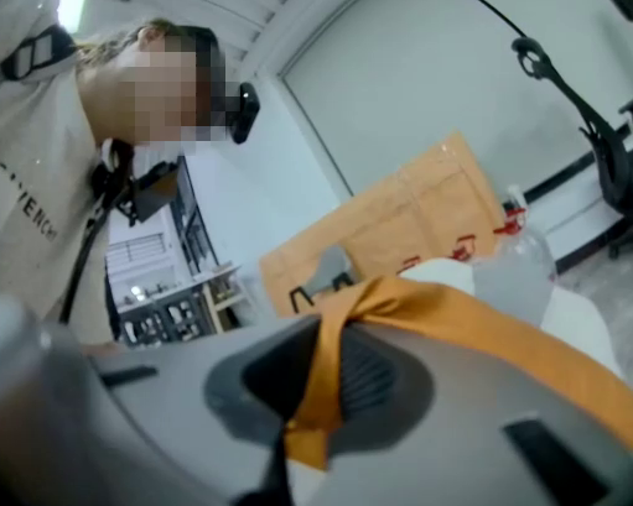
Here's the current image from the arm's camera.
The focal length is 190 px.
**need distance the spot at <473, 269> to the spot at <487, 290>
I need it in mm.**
86 millimetres

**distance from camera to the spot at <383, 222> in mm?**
1076 millimetres

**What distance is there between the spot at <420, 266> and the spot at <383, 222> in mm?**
533 millimetres

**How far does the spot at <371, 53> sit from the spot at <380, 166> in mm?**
923 millimetres

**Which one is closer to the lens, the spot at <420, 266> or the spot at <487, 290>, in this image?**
the spot at <487, 290>

